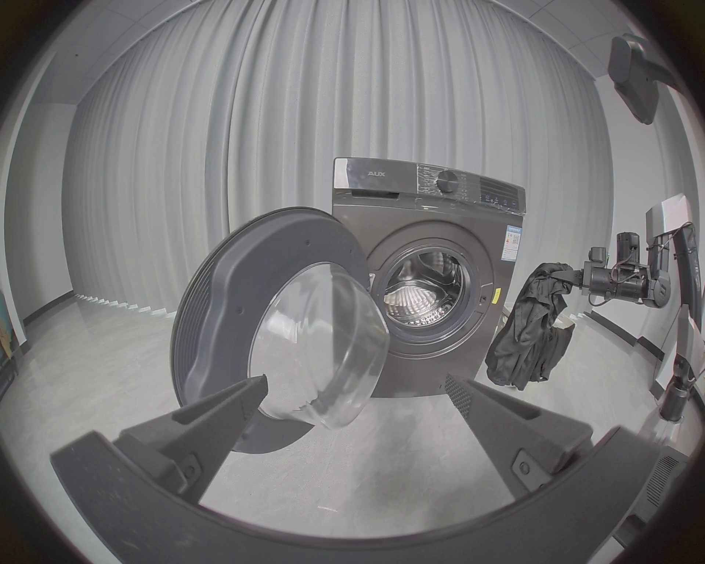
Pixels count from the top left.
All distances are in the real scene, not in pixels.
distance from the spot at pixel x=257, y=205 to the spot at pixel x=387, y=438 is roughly 1.235 metres
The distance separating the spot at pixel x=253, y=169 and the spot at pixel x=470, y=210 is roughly 1.046 metres.
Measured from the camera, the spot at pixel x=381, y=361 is 0.392 metres away.
